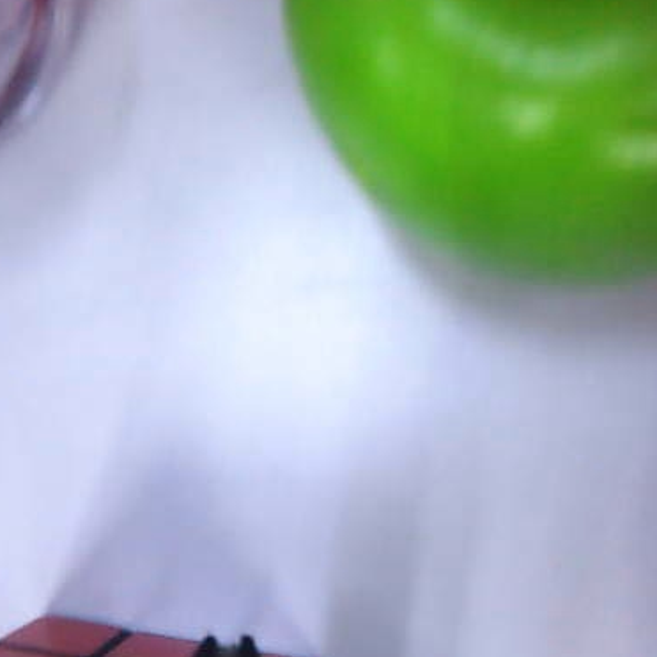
Query: How far off are the gripper fingertips from the apple near (578, 84)? Round it.
Result: About 8 cm straight-line.
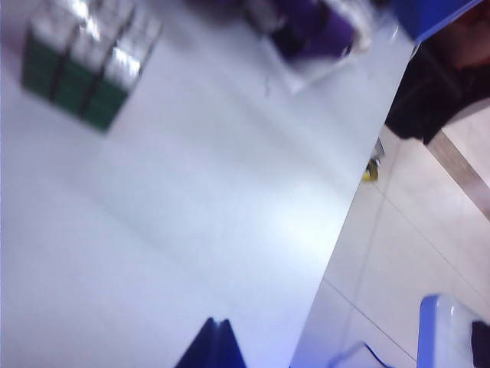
Query: How far off are the gripper fingertips from the cube near (83, 65)? Round it.
Result: About 16 cm straight-line.
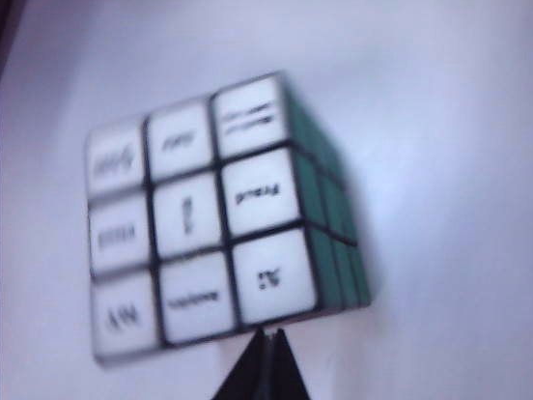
Query: How far off are the gripper fingertips from the cube near (223, 217)? Round it.
Result: About 3 cm straight-line.
